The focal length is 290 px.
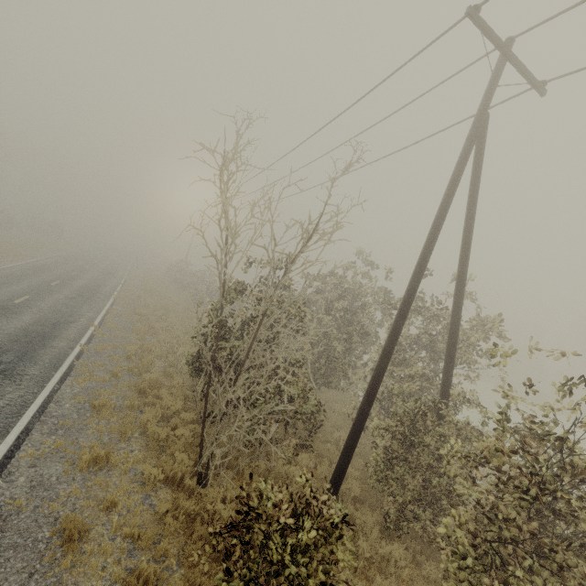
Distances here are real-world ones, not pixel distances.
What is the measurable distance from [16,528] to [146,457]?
2.72m

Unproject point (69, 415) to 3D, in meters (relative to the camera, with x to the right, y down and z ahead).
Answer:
(-6.34, 3.46, 8.30)

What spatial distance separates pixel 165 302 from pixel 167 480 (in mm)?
19862

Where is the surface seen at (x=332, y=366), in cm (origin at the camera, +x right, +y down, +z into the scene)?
(177, 328, 1305)

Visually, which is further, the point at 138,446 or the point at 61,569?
the point at 138,446

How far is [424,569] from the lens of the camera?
6953 millimetres

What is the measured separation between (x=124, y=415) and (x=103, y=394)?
1559mm

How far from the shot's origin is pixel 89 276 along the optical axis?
86.0 feet

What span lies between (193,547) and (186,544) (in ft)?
1.69

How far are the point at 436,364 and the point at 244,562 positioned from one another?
343 inches

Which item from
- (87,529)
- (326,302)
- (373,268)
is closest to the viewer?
(87,529)

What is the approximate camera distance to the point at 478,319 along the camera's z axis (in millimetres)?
9453

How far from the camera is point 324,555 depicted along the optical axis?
4.42 m

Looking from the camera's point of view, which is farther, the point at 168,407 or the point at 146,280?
the point at 146,280

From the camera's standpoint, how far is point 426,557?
7.35m

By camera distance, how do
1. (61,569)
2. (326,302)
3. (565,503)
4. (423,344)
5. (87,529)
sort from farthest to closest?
(326,302), (423,344), (87,529), (61,569), (565,503)

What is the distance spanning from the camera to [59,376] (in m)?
9.73

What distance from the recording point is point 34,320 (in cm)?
1326

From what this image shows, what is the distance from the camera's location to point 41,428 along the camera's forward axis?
24.4ft

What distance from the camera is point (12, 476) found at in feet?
19.6

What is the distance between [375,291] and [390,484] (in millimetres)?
8299

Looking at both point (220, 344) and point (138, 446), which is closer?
point (138, 446)
